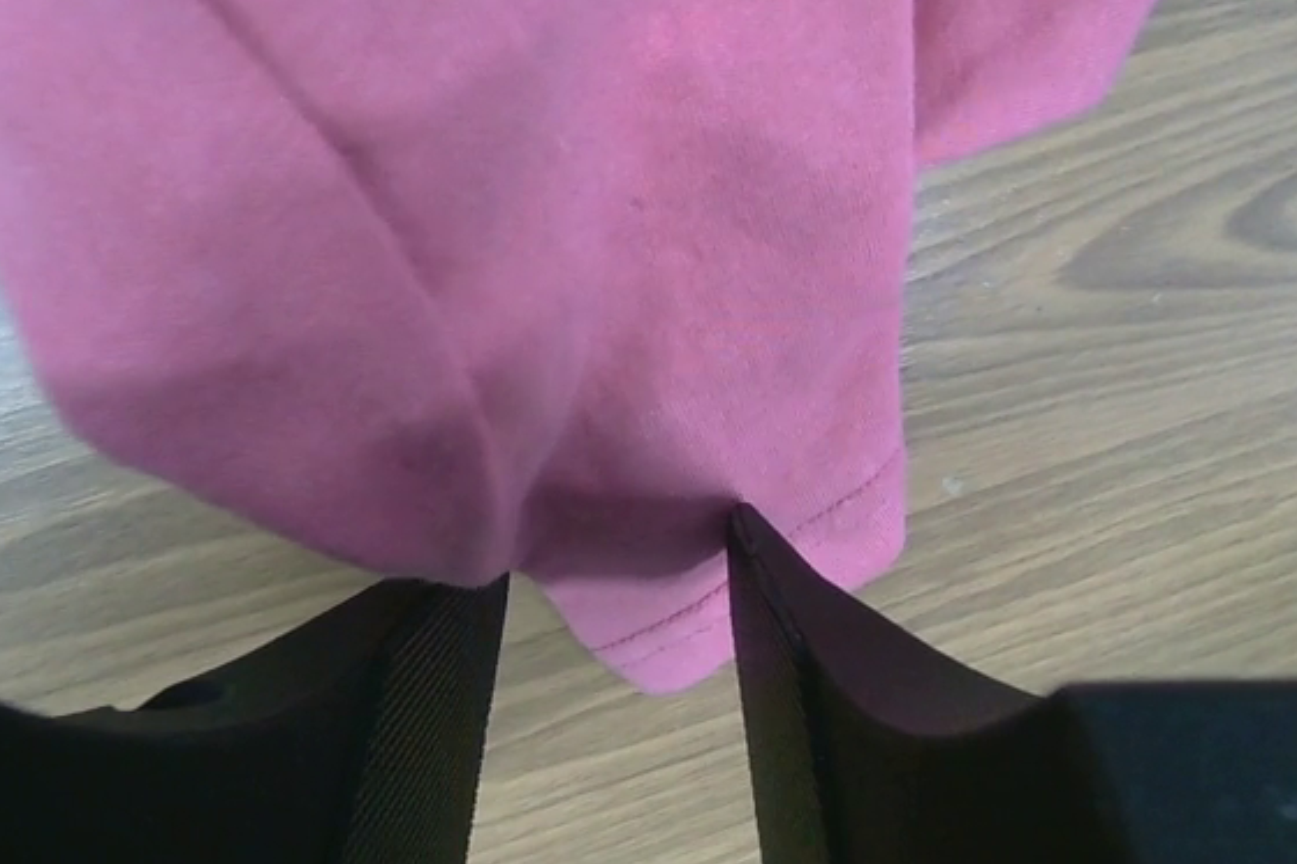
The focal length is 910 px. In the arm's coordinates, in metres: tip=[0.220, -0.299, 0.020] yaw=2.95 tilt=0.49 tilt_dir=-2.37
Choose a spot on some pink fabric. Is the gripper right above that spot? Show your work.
Pink fabric: pixel (436, 198)
Going straight down, the gripper lands at: (611, 526)
Offset right in the picture ≈ -0.023 m
Offset up in the picture ≈ 0.059 m
Picture right, in the arm's axes = (cos(yaw), sin(yaw)) = (cos(2.95), sin(2.95)) = (-0.982, 0.190)
Picture up, in the arm's axes = (-sin(yaw), cos(yaw)) = (-0.190, -0.982)
Move = offset right × picture right + offset up × picture up = -0.023 × (-0.982, 0.190) + 0.059 × (-0.190, -0.982) = (0.011, -0.062) m
Target = tip + move = (0.220, -0.299) + (0.011, -0.062) = (0.231, -0.361) m
Length of the move = √(0.011² + (-0.062)²) = 0.063 m
Lined up (within 0.02 m)? 0.063 ≥ 0.02, so no
